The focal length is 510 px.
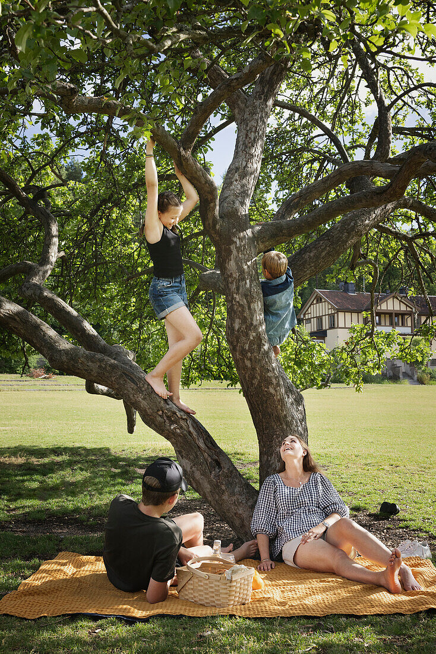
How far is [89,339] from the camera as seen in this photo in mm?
5996

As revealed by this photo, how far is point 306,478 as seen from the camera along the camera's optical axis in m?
4.96

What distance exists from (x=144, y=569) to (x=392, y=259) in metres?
7.38

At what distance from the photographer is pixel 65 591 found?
4.05m

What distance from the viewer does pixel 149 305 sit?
10.0m

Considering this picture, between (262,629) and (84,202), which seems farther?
(84,202)

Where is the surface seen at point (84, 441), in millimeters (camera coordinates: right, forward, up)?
(-3884, 14805, -3316)

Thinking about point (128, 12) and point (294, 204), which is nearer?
point (128, 12)

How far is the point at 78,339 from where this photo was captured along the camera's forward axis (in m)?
6.17

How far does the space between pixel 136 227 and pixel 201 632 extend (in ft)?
31.6

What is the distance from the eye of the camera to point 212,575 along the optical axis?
3770 mm

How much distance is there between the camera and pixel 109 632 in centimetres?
335

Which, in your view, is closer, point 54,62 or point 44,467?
point 54,62

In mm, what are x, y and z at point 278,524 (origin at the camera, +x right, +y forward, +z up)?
(569, 4773, -1847)

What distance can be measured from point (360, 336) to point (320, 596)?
7145 mm

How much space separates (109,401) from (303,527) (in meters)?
27.2

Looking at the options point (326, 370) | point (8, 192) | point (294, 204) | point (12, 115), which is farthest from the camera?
point (326, 370)

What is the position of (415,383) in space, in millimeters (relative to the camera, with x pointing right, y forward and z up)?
(15958, 41250, -4535)

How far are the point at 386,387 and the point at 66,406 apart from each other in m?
23.6

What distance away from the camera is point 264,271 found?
561cm

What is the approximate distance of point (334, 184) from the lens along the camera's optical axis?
595 cm

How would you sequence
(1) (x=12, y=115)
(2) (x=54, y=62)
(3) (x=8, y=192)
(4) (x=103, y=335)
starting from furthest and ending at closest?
(4) (x=103, y=335), (3) (x=8, y=192), (1) (x=12, y=115), (2) (x=54, y=62)

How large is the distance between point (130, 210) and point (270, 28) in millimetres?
8033
